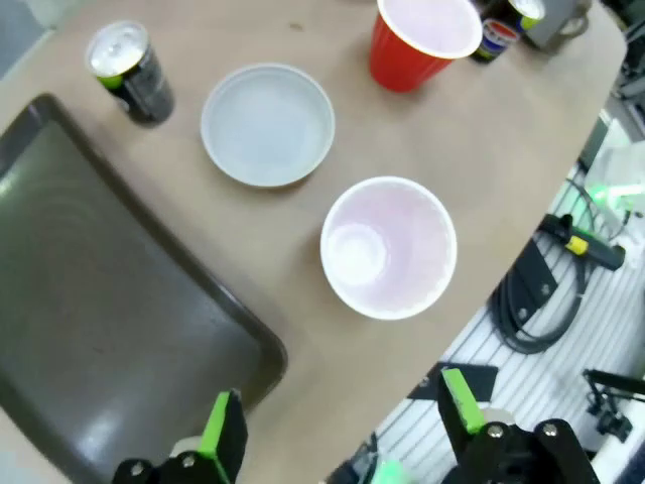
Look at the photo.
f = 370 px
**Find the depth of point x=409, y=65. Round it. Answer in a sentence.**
Its depth is about 29 cm.

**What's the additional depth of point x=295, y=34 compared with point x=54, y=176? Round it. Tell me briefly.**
About 6 cm further away.

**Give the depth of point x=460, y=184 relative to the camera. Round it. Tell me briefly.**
35 cm, roughly.

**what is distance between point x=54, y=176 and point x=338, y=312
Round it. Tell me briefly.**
About 30 cm.

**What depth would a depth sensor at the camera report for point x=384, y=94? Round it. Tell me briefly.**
Around 35 cm.

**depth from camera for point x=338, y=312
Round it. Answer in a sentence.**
I'd estimate 33 cm.

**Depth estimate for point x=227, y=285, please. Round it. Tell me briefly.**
About 33 cm.

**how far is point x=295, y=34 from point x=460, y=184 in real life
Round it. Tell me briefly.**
Just about 23 cm.

